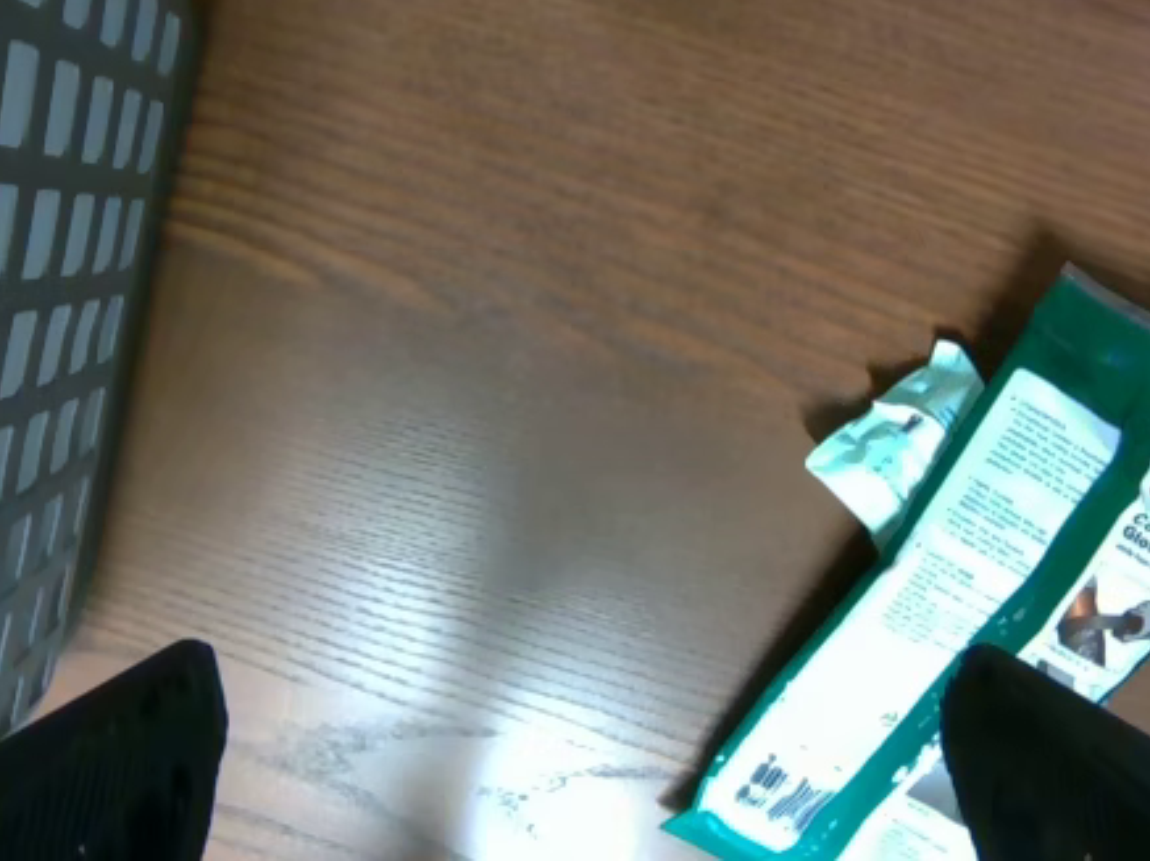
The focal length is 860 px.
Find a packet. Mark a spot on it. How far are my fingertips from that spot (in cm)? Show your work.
Where the fingertips would meet: at (566, 691), depth ≈ 9.5 cm
Packet: at (872, 462), depth ≈ 35.9 cm
Ahead = object depth - fingertip depth = 35.9 - 9.5 = 26.4 cm
Right of the fingertips ≈ 12.6 cm
Down from the fingertips ≈ -0.3 cm
Distance = sqrt(ahead^2 + right^2 + down^2) = sqrt(26.4^2 + 12.6^2 + (-0.3)^2) = 29.3 cm
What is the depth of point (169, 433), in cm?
37.7
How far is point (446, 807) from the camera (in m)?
0.406
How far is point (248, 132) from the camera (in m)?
0.358
